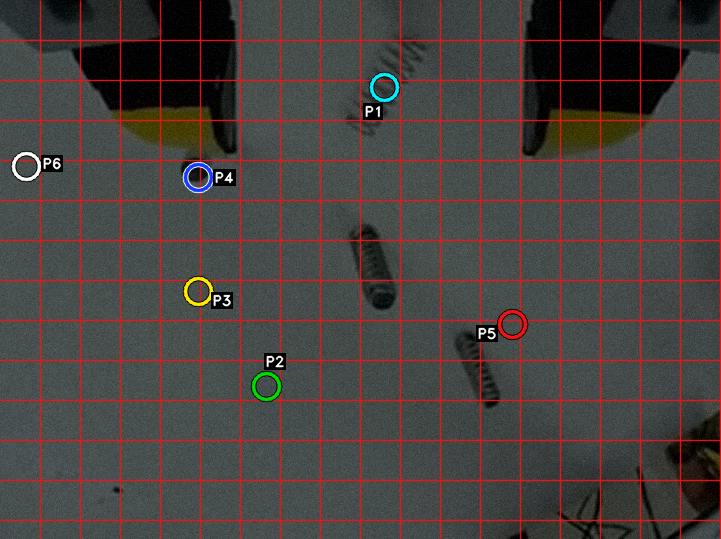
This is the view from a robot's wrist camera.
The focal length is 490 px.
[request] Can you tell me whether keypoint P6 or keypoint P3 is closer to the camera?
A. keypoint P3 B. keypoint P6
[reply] B
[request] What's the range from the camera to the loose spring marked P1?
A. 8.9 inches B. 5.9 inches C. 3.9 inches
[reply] A
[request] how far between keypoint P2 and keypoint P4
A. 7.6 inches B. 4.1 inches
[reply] A
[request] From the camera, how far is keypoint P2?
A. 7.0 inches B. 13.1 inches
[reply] B
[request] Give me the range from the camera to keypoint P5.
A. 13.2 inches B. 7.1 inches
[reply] A
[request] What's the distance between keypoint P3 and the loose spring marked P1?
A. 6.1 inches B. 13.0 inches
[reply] A
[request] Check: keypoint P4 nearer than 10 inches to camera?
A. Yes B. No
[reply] A
